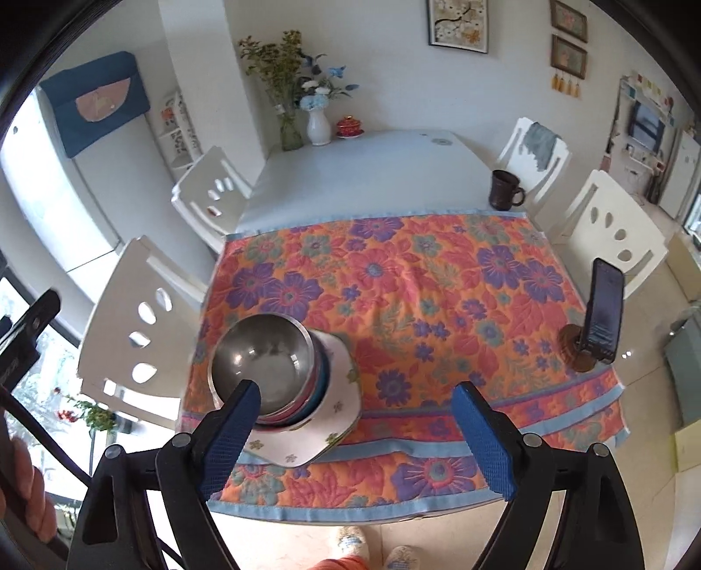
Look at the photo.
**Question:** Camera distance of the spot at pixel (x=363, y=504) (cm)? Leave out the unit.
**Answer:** 27.6

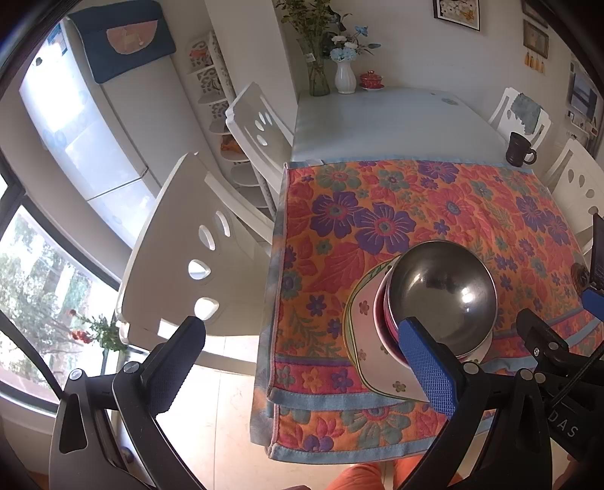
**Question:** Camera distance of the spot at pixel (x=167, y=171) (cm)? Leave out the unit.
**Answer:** 84.7

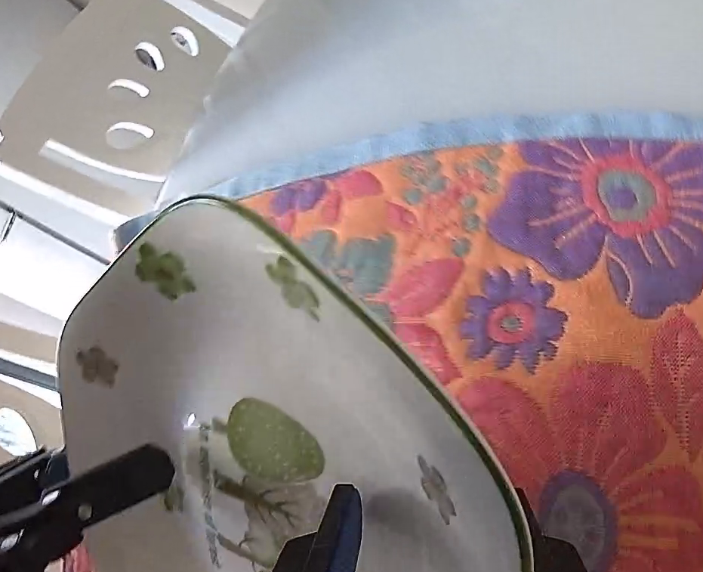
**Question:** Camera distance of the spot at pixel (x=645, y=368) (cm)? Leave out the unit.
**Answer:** 13.4

